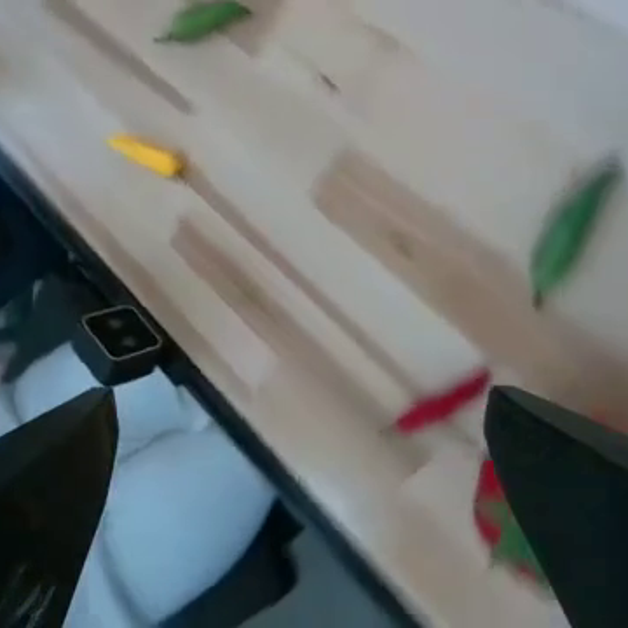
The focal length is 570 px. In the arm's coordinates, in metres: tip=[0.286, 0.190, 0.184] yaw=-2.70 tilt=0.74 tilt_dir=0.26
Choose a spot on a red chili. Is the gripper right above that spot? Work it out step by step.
Red chili: at (442, 403)
Going straight down, the gripper lands at: (561, 289)
Gap right in the image ≈ -0.044 m
Gap up in the image ≈ -0.062 m
Image right, in the arm's axes = (cos(yaw), sin(yaw)) = (cos(-2.70), sin(-2.70)) = (-0.904, -0.427)
Image up, in the arm's axes = (-sin(yaw), cos(yaw)) = (0.427, -0.904)
Move = gap right × image right + gap up × image up = -0.044 × (-0.904, -0.427) + (-0.062) × (0.427, -0.904) = (0.013, 0.075) m
Target = tip + move = (0.286, 0.190) + (0.013, 0.075) = (0.299, 0.265) m
Distance to move = √(0.013² + 0.075²) = 0.076 m
Lined up (within 0.02 m)? 0.076 ≥ 0.02, so no
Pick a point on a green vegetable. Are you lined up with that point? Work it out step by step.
Green vegetable: at (562, 243)
Going straight down, the gripper lands at: (561, 289)
Gap right in the image ≈ 0.001 m
Gap up in the image ≈ 0.021 m
Image right, in the arm's axes = (cos(yaw), sin(yaw)) = (cos(-2.70), sin(-2.70)) = (-0.904, -0.427)
Image up, in the arm's axes = (-sin(yaw), cos(yaw)) = (0.427, -0.904)
Move = gap right × image right + gap up × image up = 0.001 × (-0.904, -0.427) + 0.021 × (0.427, -0.904) = (0.008, -0.019) m
Target = tip + move = (0.286, 0.190) + (0.008, -0.019) = (0.294, 0.171) m
Distance to move = √(0.008² + (-0.019)²) = 0.021 m
Lined up (within 0.02 m)? 0.021 ≥ 0.02, so no
